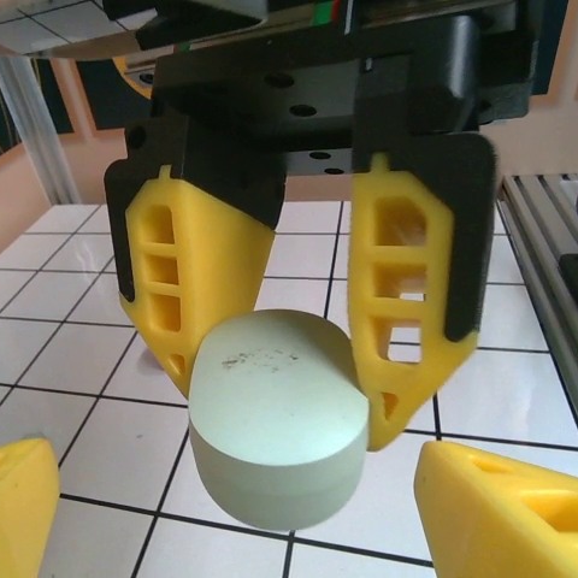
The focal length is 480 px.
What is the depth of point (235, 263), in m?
0.138
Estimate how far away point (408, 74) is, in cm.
8.8
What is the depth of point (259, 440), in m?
0.093
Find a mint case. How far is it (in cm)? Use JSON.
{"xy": [279, 416], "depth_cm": 9.7}
